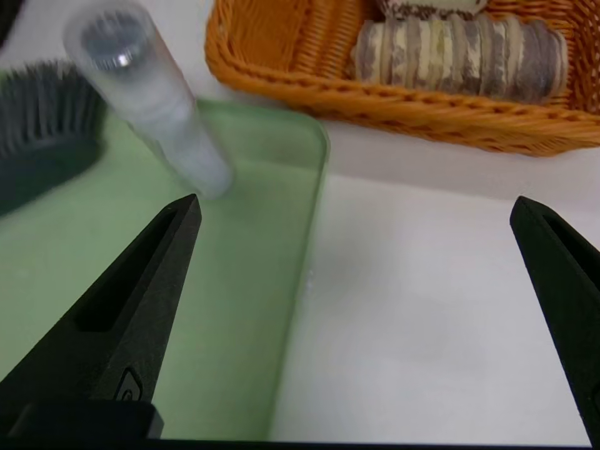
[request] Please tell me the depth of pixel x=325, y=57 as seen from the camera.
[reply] Roughly 334 mm.
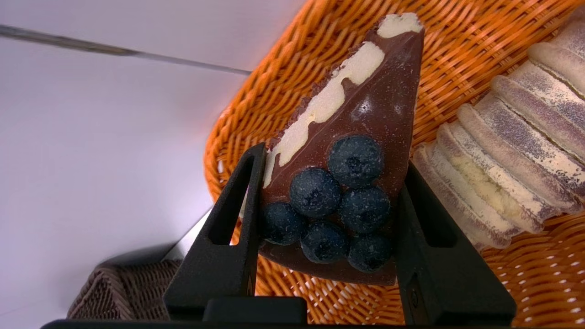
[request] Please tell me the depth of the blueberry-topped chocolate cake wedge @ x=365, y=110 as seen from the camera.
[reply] Roughly 91 mm.
